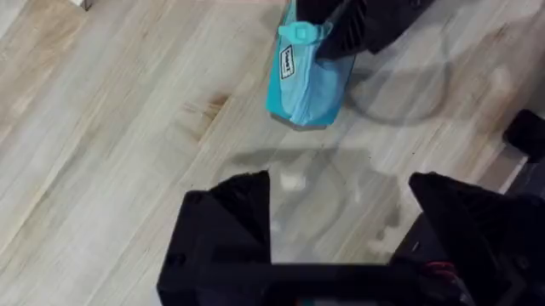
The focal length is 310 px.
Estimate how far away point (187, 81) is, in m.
0.42
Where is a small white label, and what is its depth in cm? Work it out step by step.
Position in the image: (286, 54)
Opposite edges: (285, 48), (288, 77)
Span in the image = sqrt((288 - 285)^2 + (77 - 48)^2) = 29 px
True span ≈ 2.8 cm
Distance from the camera = focal length * true span / span in the image = 310 * 2.8 / 29 = 29.9 cm
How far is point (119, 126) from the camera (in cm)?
41.9
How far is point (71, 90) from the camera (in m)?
0.43
